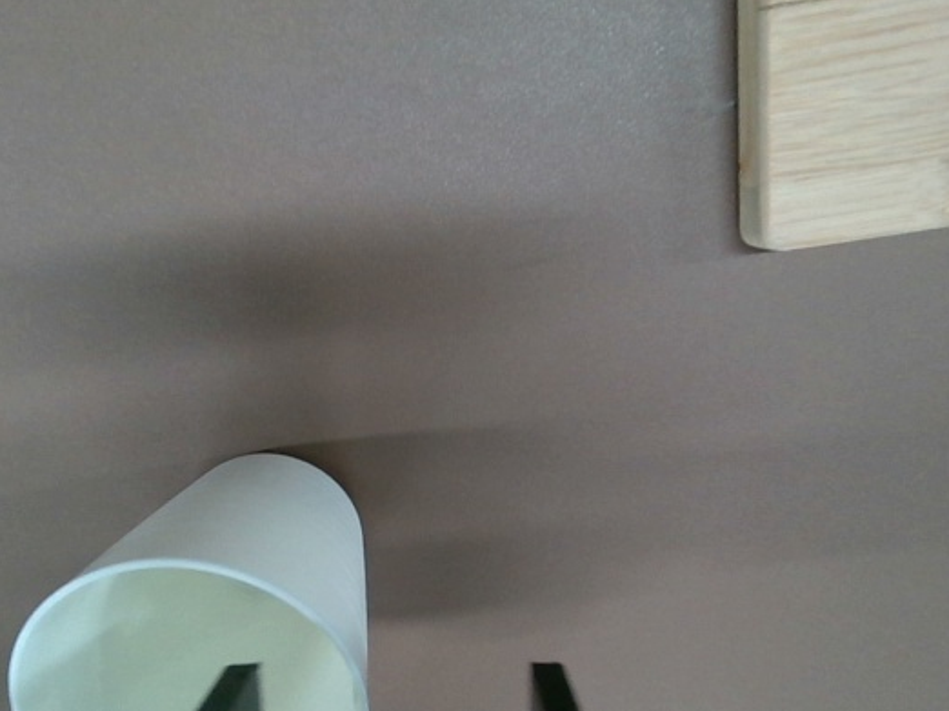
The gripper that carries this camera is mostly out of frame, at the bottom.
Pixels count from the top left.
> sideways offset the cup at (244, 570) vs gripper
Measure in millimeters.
left by 27 millimeters
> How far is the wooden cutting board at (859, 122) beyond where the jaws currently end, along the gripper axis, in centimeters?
about 1.7 centimeters
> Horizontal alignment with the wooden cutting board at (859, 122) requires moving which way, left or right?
right
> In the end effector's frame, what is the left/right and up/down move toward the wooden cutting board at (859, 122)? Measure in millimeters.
right by 112 millimeters; up by 133 millimeters
